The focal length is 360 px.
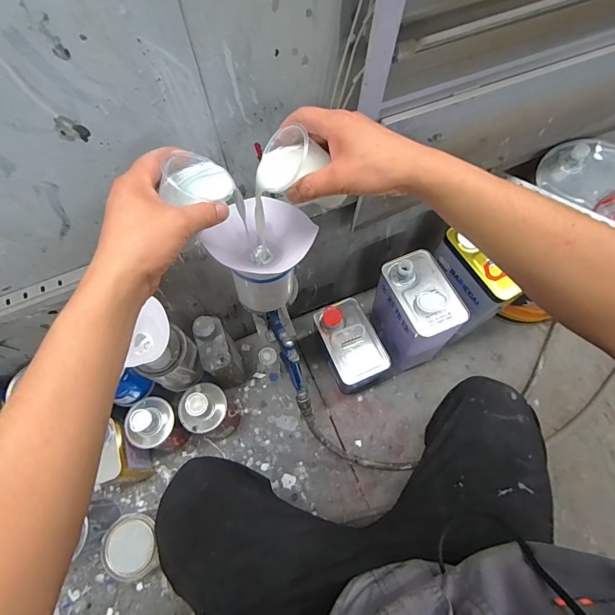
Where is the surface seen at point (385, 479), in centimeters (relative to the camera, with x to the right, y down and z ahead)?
(17.1, 38.5, 81.1)

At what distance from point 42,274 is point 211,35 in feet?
1.269

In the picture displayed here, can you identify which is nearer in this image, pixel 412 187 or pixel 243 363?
pixel 412 187

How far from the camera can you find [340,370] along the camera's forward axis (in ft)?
2.542

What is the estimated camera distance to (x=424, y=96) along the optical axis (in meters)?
0.444

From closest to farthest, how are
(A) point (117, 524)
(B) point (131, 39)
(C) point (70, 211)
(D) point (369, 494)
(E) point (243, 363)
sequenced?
(B) point (131, 39) → (C) point (70, 211) → (A) point (117, 524) → (D) point (369, 494) → (E) point (243, 363)

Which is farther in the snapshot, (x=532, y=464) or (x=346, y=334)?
(x=346, y=334)

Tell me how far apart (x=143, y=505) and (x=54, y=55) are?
83.2 centimetres

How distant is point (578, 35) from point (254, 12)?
450 mm

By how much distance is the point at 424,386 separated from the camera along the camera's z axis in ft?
2.928

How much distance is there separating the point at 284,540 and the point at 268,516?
4.0 centimetres

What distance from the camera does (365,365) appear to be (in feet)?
2.569

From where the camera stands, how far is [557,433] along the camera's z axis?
2.771ft

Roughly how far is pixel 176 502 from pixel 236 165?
0.513 m

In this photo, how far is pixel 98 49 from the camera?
30.7cm

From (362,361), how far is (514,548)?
472mm

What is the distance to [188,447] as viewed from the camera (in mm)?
836

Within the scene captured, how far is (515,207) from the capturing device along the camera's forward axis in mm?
296

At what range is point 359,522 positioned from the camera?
0.751 metres

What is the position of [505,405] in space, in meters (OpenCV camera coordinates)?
(0.337, 0.169, 0.636)

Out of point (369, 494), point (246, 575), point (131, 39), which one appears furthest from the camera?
point (369, 494)

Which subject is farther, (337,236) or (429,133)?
(337,236)

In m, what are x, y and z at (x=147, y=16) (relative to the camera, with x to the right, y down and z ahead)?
(-0.138, -0.249, 0.303)
